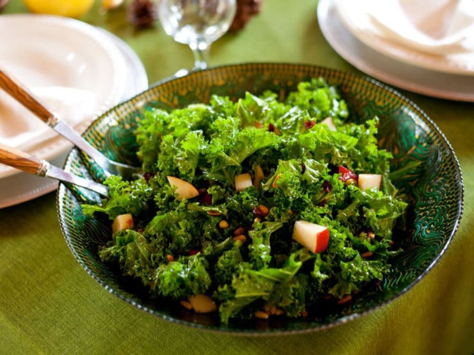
The real-world length of the kale salad comes to approximately 24.4 cm.
At its longest, the diced apple piece at column 311, row 235 measures roughly 2.8 cm.
The diced apple piece at column 311, row 235 appears at a camera distance of 54.0 cm.
